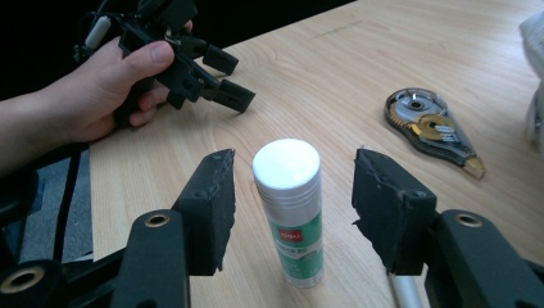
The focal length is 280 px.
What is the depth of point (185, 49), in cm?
30.3
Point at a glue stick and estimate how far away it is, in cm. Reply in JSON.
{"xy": [291, 205], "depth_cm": 8.9}
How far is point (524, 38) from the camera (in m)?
0.17
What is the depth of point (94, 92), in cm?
24.4
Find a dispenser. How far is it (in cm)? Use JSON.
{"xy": [431, 128], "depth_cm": 21.8}
